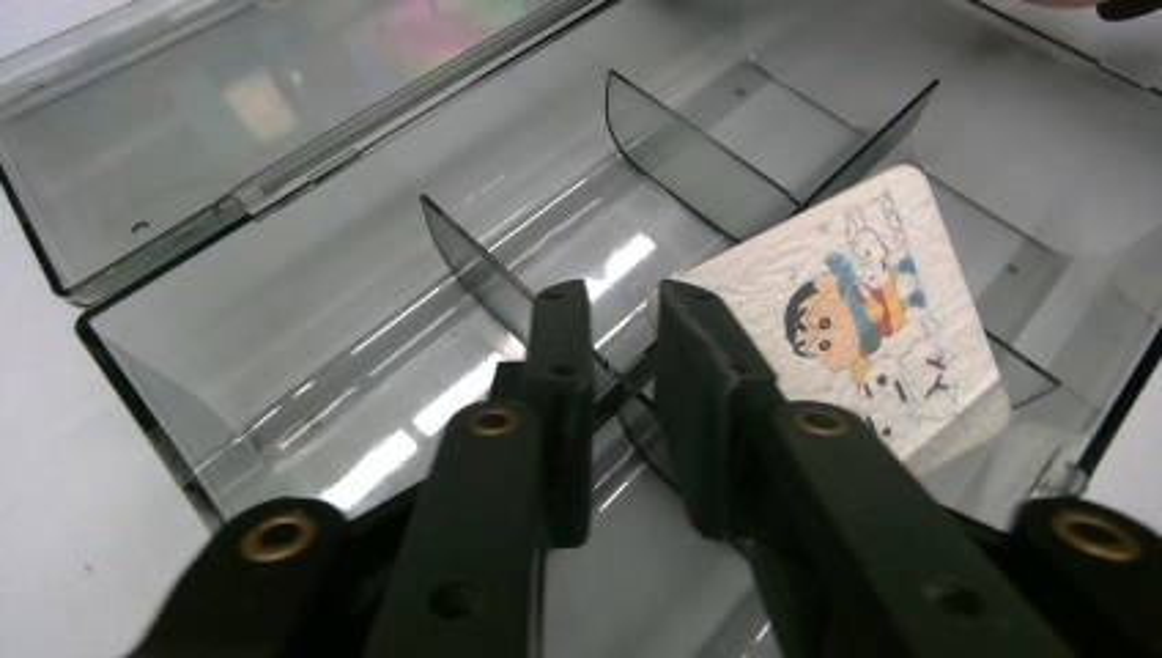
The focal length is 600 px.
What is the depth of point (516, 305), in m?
0.128
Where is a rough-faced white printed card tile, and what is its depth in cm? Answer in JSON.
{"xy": [839, 289], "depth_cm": 10.1}
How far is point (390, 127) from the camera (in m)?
0.171
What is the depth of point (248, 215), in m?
0.156
